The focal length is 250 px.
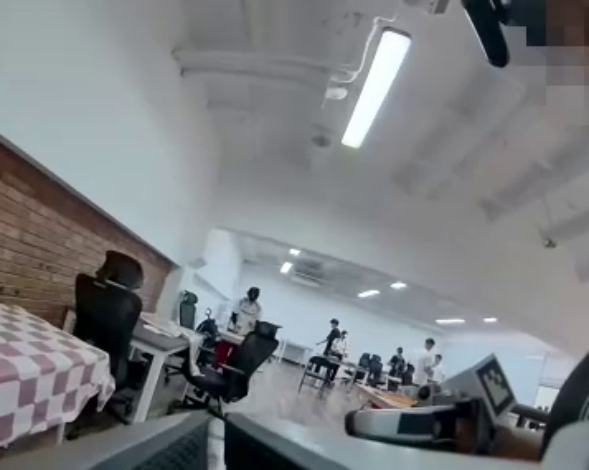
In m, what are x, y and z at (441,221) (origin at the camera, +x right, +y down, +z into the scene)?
(2.162, -0.249, 3.689)

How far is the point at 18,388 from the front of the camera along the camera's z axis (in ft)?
0.89

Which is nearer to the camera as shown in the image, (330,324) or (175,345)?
(175,345)

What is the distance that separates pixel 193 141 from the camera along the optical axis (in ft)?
7.99

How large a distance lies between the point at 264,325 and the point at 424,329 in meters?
4.52

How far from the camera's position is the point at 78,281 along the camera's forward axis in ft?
3.55

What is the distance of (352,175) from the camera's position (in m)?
3.65

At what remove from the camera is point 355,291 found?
5.29 metres

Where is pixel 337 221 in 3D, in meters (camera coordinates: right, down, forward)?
(0.566, -0.178, 3.435)

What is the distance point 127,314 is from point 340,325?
4.67 metres

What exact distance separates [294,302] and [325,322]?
0.78 m

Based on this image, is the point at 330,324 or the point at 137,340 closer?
the point at 137,340

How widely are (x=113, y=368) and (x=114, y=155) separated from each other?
132.6cm

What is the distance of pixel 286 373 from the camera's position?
4747 millimetres

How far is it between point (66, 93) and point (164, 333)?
1583 mm

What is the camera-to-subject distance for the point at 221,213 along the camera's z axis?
325.5cm

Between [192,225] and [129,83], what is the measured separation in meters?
1.91

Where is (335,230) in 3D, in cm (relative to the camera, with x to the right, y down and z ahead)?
(54.1, -6.9, 340.2)

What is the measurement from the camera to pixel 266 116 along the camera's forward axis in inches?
104.73

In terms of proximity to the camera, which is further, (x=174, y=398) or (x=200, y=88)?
(x=200, y=88)

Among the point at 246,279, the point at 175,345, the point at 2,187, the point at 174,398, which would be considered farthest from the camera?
the point at 246,279

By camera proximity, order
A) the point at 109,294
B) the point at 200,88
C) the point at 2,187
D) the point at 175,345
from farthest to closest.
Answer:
the point at 200,88 → the point at 175,345 → the point at 109,294 → the point at 2,187

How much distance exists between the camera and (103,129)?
3.701ft
